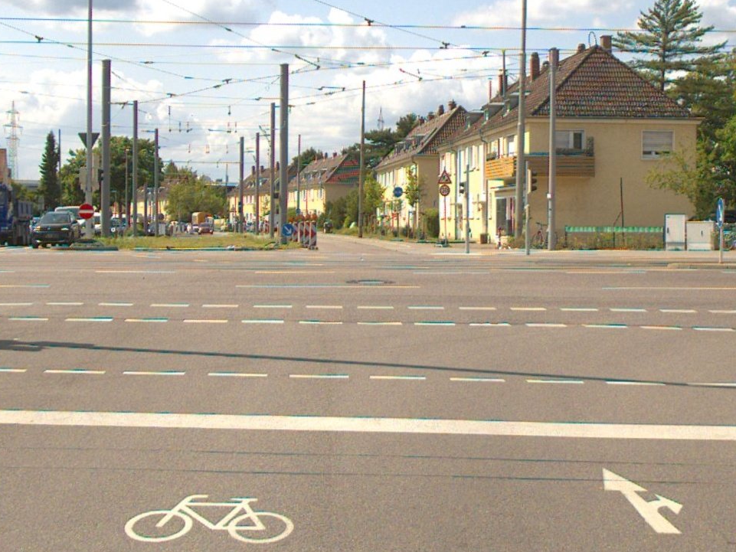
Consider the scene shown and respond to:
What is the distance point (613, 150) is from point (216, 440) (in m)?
57.3

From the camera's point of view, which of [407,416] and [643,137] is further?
[643,137]

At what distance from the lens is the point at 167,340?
13300mm

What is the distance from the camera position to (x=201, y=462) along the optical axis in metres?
7.42

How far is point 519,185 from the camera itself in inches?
2272

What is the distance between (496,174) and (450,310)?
162 ft

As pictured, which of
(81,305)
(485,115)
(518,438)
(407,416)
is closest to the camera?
(518,438)

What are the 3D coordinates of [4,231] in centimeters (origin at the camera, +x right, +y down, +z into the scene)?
(-1939, -229, 6631)

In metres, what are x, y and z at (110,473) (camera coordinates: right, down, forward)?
(-1.45, 1.06, 7.07)

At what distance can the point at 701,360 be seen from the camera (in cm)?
1239

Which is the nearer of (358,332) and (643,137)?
(358,332)

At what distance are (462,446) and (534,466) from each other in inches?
28.9

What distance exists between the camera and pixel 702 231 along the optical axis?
162ft

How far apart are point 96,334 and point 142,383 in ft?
11.4

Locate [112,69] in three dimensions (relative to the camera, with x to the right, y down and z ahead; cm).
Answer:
(-1243, -957, 5990)

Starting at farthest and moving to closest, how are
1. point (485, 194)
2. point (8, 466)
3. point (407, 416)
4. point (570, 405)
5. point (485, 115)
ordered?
1. point (485, 115)
2. point (485, 194)
3. point (570, 405)
4. point (407, 416)
5. point (8, 466)

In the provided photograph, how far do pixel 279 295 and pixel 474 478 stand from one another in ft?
37.3

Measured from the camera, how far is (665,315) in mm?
16538

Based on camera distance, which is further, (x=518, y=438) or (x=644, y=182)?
(x=644, y=182)

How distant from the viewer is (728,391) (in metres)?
10.5

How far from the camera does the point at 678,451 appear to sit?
8.07 meters

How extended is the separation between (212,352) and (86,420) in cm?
367

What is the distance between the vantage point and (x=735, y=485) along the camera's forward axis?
23.4 feet
